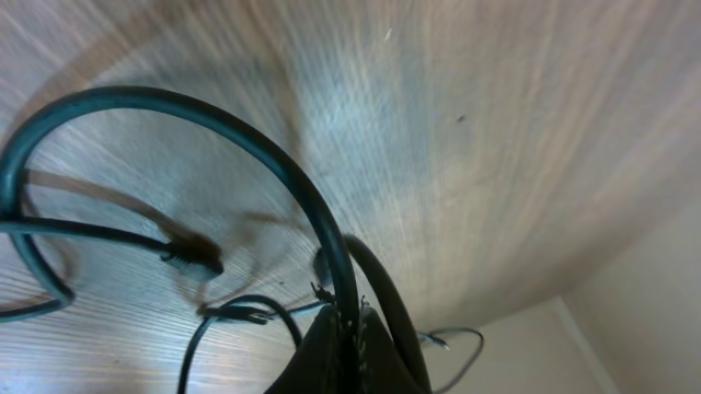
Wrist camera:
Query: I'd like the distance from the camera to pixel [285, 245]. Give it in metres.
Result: around 0.202 metres
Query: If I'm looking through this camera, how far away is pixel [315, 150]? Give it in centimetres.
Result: around 14.3 centimetres
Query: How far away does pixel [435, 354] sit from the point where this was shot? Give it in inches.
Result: around 34.7 inches
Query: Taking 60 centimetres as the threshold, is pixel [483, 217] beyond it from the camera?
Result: no
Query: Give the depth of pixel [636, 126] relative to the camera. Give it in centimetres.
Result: around 21.6 centimetres
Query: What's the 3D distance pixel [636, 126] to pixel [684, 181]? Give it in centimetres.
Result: around 21.4 centimetres
